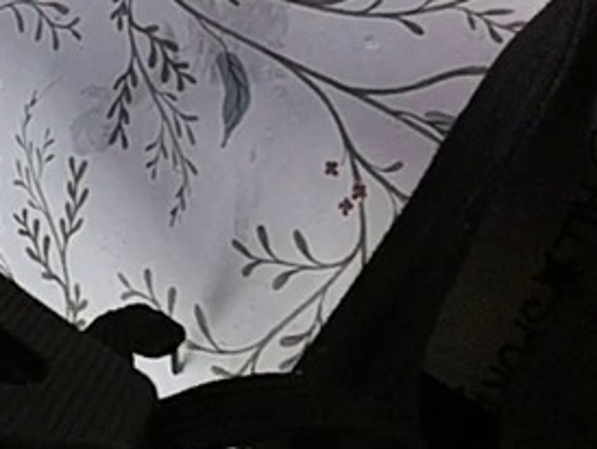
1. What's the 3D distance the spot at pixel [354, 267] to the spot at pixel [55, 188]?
Around 10.7 cm.
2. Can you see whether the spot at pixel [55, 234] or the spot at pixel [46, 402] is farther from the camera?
The spot at pixel [55, 234] is the farther one.
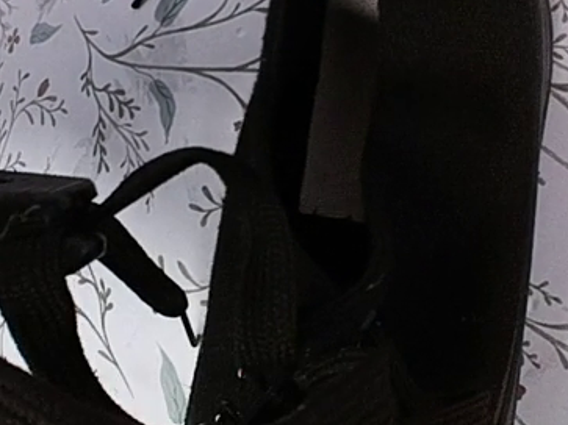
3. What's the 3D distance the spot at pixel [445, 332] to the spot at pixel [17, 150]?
Around 24.0 cm.
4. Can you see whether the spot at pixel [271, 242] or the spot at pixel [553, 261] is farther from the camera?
The spot at pixel [553, 261] is the farther one.
